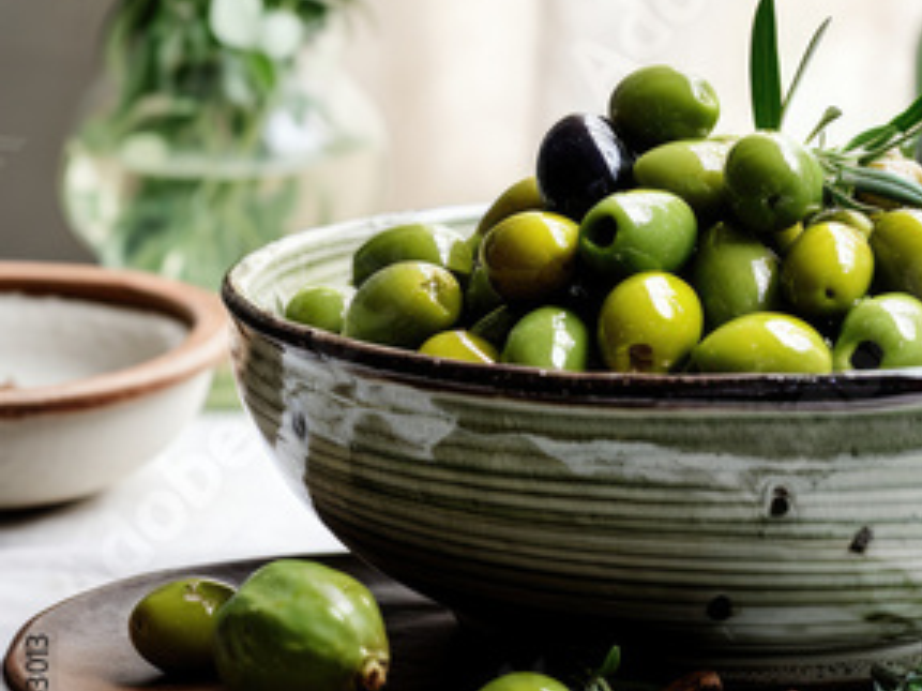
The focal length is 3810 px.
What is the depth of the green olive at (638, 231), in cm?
83.1
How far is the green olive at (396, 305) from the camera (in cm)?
84.7
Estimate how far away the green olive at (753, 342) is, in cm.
80.7
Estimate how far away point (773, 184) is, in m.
0.832
